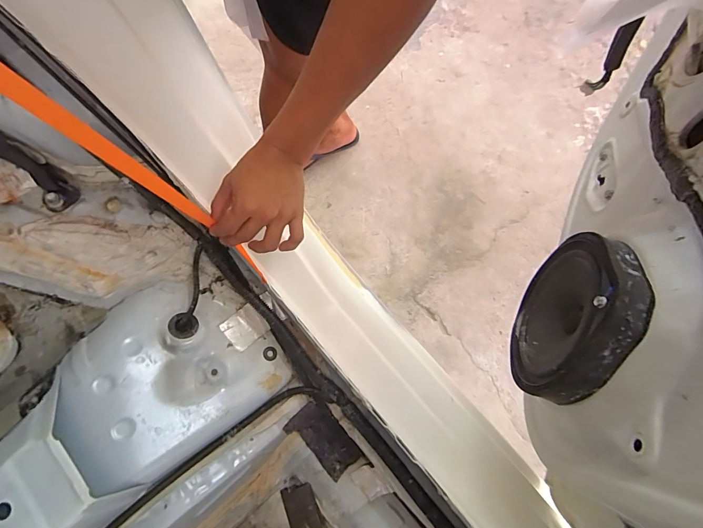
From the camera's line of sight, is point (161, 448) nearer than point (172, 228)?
Yes

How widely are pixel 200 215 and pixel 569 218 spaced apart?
506mm

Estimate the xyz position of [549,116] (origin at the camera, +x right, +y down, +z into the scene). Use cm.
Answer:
(60.1, -44.7, 110.3)

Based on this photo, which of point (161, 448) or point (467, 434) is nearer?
point (161, 448)

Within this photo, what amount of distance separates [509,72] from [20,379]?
1.347 meters

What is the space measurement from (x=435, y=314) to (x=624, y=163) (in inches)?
21.42

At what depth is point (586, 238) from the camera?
1.157ft

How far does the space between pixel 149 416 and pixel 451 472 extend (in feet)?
1.248

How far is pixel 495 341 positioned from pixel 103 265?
2.702ft

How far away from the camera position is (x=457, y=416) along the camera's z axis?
0.522 m

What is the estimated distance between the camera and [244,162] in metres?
0.402

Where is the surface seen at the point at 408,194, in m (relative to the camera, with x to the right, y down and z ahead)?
(0.156, -0.191, 0.997)

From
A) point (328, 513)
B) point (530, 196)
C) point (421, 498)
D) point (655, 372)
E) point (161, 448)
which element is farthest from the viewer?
point (530, 196)

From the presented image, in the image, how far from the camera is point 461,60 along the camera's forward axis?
1.080 m

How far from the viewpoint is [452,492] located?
1.480ft

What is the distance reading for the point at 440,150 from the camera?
3.412 ft

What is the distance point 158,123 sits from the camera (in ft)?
1.366

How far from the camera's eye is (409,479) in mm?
476

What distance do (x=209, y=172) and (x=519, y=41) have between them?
3.875ft

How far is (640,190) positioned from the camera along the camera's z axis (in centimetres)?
38.3

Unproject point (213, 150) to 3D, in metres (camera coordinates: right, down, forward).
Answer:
(-0.174, -0.143, 0.459)

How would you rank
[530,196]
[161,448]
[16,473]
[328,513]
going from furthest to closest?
1. [530,196]
2. [328,513]
3. [161,448]
4. [16,473]

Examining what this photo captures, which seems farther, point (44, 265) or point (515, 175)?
point (515, 175)
